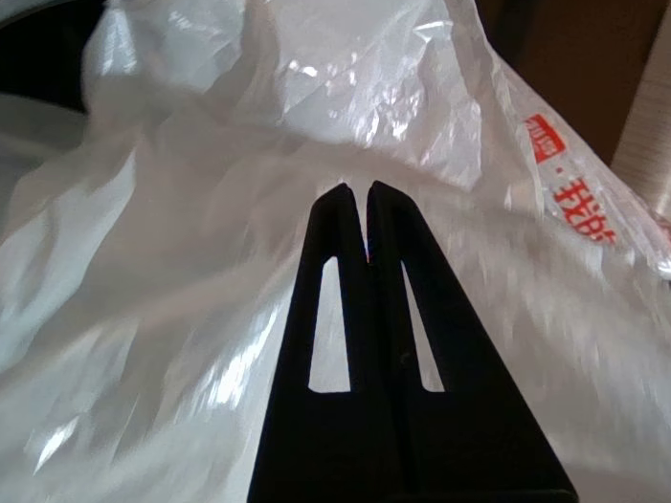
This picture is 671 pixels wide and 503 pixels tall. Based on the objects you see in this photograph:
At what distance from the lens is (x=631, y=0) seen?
3.085 feet

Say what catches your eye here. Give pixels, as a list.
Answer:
- bag (267, 54)

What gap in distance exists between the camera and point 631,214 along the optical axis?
18.55 inches

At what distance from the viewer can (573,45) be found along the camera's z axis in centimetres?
98.8

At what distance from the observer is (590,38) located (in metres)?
0.975

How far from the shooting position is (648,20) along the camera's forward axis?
0.920m

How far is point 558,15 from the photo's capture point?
39.40 inches

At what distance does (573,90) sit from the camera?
3.238 ft
